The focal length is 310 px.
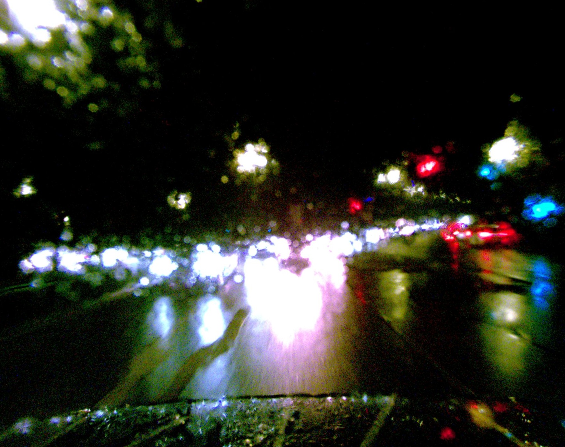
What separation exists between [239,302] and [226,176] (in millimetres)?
71104

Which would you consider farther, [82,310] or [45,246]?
[45,246]

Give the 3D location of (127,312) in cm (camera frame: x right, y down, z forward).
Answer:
(-361, 207, 727)

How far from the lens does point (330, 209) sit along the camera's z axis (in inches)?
3107

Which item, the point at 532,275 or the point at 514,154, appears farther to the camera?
the point at 514,154

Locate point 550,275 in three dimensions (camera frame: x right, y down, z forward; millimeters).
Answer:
(8767, 1692, 9915)

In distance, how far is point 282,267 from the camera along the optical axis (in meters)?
15.3

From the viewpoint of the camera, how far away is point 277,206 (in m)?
67.1

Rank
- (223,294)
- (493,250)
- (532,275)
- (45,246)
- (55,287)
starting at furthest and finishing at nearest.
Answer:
(45,246) > (493,250) > (532,275) > (223,294) > (55,287)

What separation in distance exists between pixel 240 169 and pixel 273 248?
60.6 meters

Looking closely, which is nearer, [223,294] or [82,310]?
[82,310]

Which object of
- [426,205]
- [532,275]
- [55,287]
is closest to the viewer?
[55,287]

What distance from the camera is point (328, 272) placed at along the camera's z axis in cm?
1285

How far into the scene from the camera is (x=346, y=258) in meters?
17.7

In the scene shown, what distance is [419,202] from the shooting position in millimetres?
12101

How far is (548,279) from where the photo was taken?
931cm

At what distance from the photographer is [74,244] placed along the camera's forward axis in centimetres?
6288

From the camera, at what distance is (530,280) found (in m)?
9.13

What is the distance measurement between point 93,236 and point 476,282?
74617 mm

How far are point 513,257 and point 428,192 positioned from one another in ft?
41.8

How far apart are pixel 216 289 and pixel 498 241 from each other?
19399 millimetres

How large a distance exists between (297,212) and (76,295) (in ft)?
132

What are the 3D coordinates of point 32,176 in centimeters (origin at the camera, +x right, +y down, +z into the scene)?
(-699, -130, 898)
